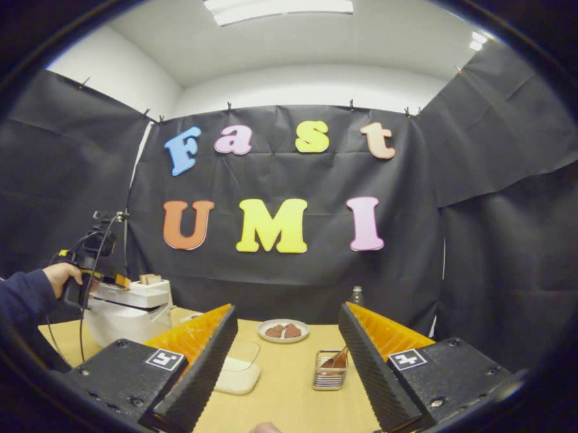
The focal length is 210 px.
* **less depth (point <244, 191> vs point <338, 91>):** point <244, 191>
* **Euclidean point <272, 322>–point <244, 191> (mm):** 760
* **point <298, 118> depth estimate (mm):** 1233
